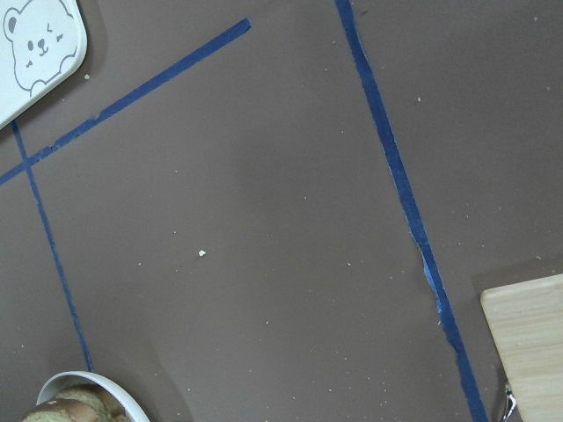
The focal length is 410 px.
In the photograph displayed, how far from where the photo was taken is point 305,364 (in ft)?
1.103

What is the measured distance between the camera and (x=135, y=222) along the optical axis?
1.319ft

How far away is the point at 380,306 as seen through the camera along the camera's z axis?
0.989 ft

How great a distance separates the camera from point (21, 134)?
46.5 centimetres

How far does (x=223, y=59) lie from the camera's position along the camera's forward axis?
334 millimetres

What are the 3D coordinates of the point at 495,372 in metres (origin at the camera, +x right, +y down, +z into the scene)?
(0.142, 0.109, 0.271)

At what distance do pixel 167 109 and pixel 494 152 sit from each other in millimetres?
267

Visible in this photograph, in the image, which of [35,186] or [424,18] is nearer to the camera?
[424,18]

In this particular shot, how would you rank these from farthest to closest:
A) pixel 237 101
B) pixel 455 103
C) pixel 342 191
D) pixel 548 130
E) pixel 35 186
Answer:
pixel 35 186 > pixel 237 101 > pixel 342 191 > pixel 455 103 > pixel 548 130

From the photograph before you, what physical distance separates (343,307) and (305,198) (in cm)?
8.9

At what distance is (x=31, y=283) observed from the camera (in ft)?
1.622

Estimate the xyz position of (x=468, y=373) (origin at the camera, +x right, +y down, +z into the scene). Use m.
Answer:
(0.128, 0.112, 0.279)

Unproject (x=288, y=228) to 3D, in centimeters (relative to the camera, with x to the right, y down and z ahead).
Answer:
(0.4, 1.5, 32.7)

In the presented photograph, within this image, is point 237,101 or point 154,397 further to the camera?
point 154,397

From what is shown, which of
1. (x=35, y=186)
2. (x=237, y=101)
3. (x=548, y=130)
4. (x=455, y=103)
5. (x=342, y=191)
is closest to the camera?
(x=548, y=130)

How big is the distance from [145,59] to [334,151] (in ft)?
0.657

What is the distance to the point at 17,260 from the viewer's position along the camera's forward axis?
501 mm

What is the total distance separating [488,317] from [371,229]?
0.306ft

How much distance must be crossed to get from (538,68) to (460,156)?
66mm

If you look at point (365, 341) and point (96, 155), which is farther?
point (96, 155)

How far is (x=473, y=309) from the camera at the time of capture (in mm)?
272

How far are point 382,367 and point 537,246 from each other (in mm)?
138

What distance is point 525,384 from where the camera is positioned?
250 millimetres
